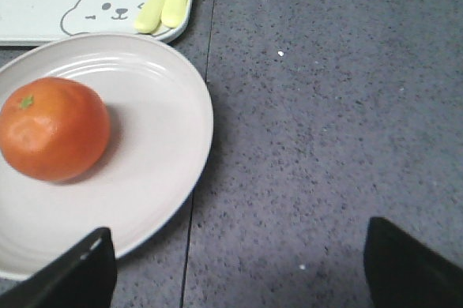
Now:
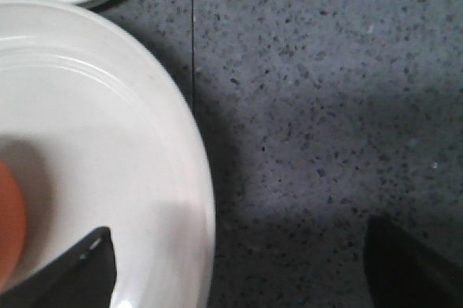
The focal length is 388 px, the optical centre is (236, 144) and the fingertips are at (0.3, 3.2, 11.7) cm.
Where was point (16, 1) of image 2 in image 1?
[132, 36]
